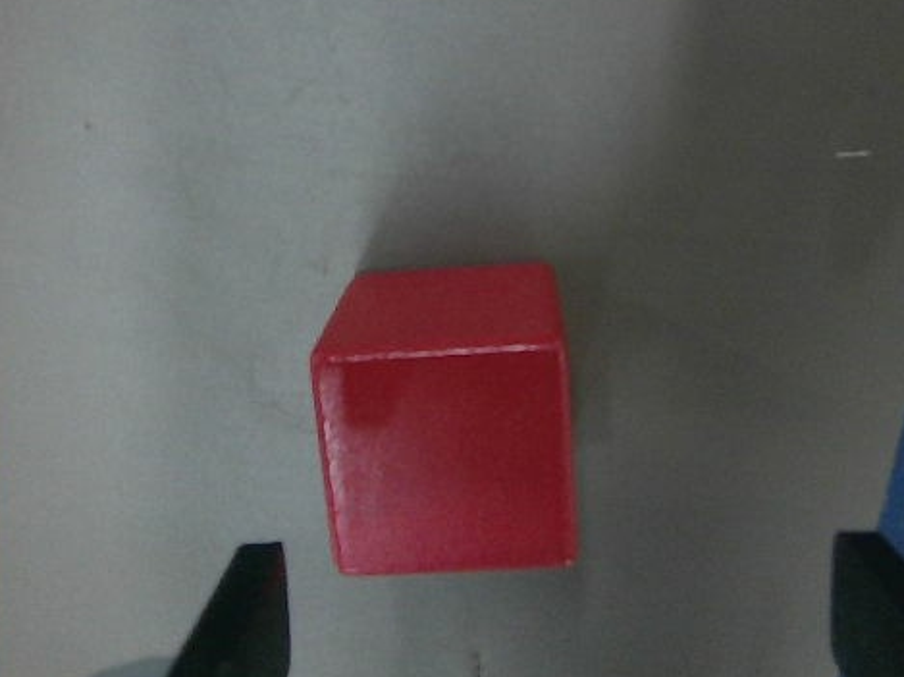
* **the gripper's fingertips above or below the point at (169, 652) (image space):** above
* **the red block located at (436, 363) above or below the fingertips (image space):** above
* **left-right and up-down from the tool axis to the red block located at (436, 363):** left: 21 mm, up: 33 mm
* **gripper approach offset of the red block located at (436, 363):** 9 mm
